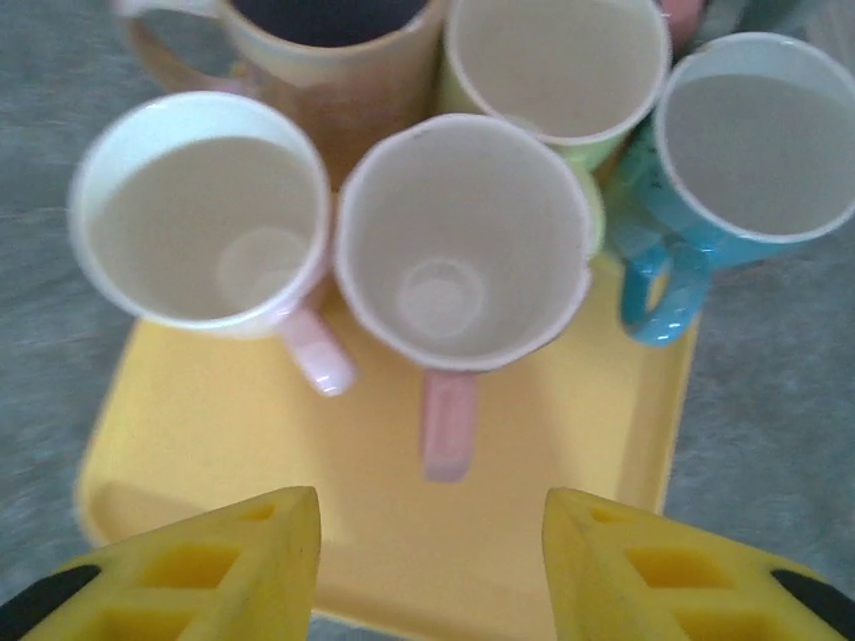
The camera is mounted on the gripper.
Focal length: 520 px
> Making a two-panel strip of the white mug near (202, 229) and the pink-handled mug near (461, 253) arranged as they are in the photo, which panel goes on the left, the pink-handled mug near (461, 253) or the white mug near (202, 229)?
the white mug
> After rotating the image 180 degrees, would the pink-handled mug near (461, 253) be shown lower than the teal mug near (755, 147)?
no
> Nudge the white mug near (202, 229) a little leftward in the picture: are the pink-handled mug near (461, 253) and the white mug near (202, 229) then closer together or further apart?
further apart
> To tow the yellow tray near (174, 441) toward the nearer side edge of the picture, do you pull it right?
no
